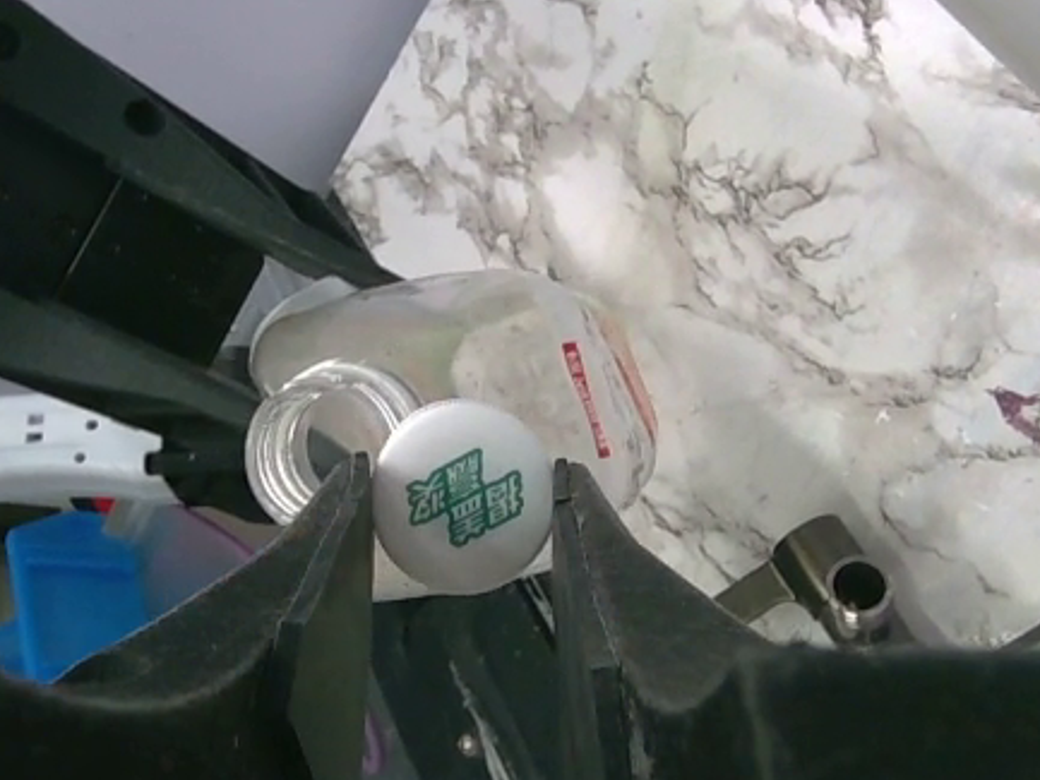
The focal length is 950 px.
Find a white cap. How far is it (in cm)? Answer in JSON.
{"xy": [464, 474], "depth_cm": 14.2}
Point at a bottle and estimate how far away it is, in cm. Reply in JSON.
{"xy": [469, 378], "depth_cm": 19.1}
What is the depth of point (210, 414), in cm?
21.5
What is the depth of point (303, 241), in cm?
21.8
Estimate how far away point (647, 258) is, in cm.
47.7
